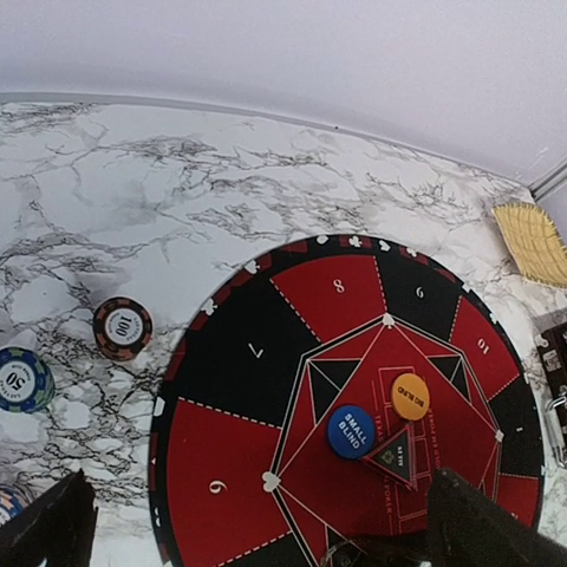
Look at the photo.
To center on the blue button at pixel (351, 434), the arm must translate right.
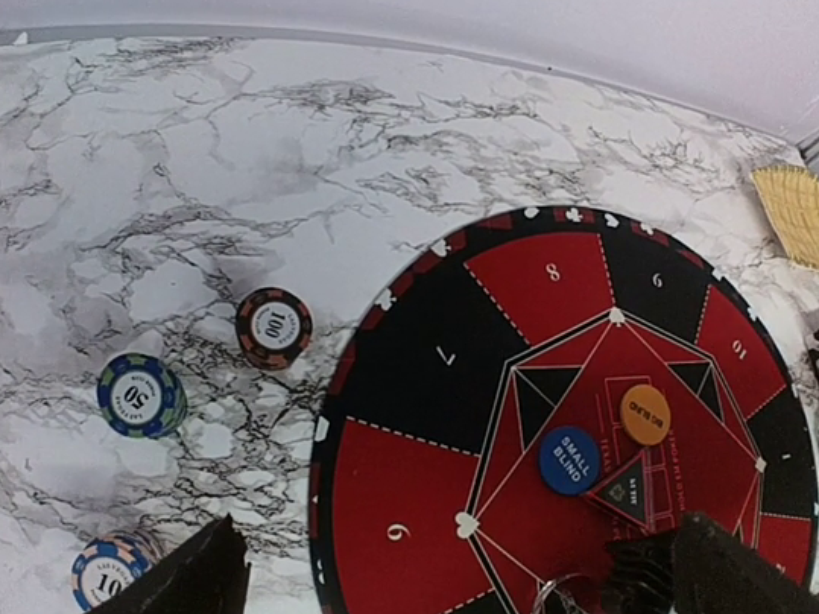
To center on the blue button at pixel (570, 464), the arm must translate right.
